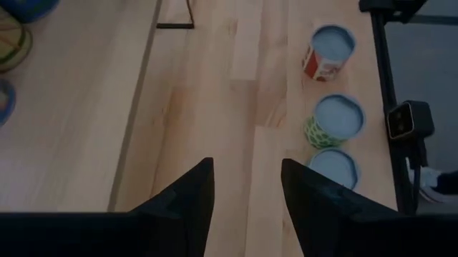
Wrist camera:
In the image, the sideways direction toward the small grey-topped metal can located at (331, 163) for the gripper is right.
The sideways direction that takes the gripper toward the green-dotted can located at (334, 125) is right.
